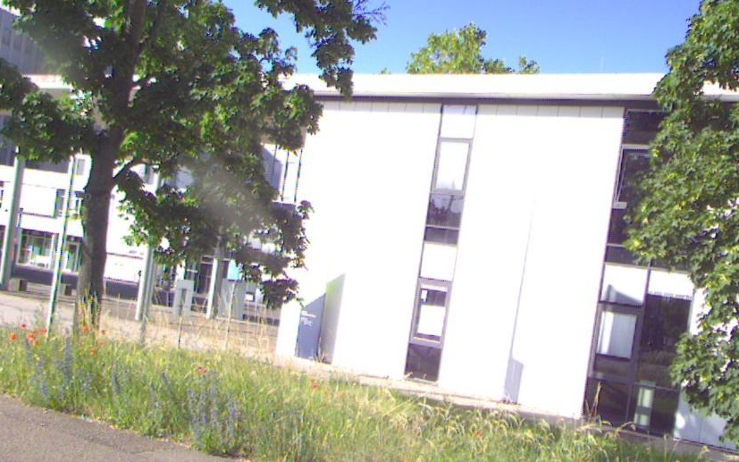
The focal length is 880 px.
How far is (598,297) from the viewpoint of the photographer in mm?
21692

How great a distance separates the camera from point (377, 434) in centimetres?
767

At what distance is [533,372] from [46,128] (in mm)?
13288

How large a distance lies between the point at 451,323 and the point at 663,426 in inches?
244

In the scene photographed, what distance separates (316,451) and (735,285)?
4216mm

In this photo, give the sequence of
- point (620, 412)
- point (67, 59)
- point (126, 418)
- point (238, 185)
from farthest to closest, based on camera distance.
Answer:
point (620, 412) → point (238, 185) → point (67, 59) → point (126, 418)

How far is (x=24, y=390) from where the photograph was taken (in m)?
9.79

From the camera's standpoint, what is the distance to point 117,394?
8573 millimetres

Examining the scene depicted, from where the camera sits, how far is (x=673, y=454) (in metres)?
16.3

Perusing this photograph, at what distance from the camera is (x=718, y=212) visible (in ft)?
29.2

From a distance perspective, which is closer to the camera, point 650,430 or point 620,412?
point 650,430

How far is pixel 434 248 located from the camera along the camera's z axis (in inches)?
970

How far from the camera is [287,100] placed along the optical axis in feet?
43.0

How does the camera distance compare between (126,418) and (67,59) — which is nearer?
(126,418)

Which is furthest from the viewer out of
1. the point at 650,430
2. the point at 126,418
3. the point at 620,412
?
the point at 620,412

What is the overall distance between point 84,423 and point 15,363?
1958mm

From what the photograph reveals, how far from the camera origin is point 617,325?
21.3m

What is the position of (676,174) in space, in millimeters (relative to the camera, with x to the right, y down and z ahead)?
(3378, -592, 9568)

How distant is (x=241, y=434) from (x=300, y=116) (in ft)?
19.2

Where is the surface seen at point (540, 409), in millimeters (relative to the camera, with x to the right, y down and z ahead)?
(4402, 4427, 22153)

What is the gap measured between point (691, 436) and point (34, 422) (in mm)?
15942

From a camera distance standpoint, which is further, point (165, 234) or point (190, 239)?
point (190, 239)

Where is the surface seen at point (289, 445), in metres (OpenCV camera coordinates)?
(-0.70, 1.85, 7.81)
